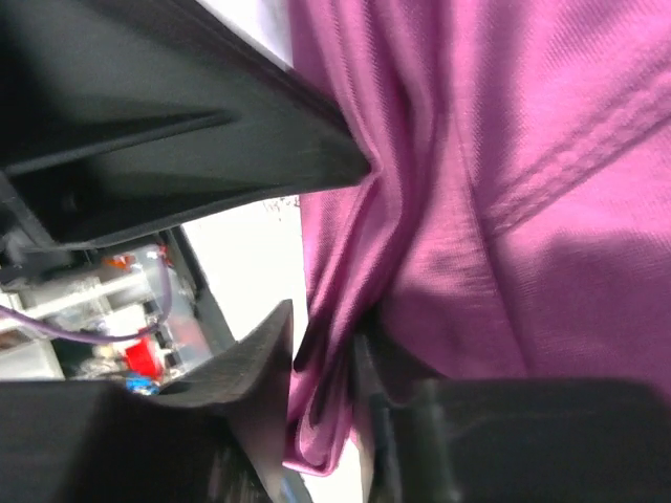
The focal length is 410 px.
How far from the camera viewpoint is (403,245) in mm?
109

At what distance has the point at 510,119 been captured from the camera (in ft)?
0.254

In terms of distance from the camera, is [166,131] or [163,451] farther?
[166,131]

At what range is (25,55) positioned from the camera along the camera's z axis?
8.0 cm

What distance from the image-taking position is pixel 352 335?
0.121m

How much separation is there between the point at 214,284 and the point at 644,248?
31.7cm

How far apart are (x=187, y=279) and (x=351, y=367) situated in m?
0.324

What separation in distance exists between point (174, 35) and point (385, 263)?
0.071 meters

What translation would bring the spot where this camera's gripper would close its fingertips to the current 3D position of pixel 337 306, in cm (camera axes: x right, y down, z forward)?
(0.6, -0.4, -2.7)

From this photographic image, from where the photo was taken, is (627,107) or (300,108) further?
(300,108)

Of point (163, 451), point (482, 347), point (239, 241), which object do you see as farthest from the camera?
point (239, 241)

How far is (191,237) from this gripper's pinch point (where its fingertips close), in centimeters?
23.9

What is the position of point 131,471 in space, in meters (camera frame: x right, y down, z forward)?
(-0.021, 0.022, 0.041)

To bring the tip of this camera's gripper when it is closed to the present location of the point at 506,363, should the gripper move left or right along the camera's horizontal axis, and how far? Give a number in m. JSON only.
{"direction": "right", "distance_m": 0.047}

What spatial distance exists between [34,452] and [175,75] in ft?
0.250

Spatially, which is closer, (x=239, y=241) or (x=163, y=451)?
(x=163, y=451)

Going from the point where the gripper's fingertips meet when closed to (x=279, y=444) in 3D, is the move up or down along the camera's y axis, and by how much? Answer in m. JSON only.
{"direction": "down", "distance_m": 0.032}

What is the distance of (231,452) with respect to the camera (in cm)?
6.3

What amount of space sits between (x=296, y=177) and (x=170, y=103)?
0.033 metres

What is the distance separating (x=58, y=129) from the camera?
0.090 m

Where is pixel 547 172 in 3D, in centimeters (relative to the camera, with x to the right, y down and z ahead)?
(3.9, -1.5, 7.5)

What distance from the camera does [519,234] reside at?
8.6 centimetres

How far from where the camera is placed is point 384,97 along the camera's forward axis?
3.56 inches

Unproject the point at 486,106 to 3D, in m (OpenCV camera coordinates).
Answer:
(0.029, -0.029, 0.079)

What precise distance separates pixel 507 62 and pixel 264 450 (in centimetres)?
9.2

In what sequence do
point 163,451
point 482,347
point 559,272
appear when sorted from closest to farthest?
point 163,451
point 559,272
point 482,347

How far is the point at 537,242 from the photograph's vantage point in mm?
83
